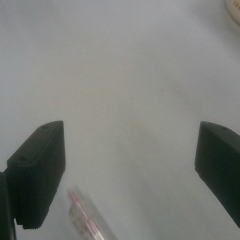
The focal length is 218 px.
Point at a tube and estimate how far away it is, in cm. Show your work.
Position in the image: (86, 216)
Edges: (74, 226), (97, 211)
Size in the image = √((97 - 74)² + (226 - 211)²) = 27 px
Actual size ≈ 2.1 cm
Depth = focal length · actual size / size in the image = 218 · 2.1 / 27 = 17.0 cm
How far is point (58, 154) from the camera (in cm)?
8.9
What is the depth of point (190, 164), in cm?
17.5
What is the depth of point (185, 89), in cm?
20.2
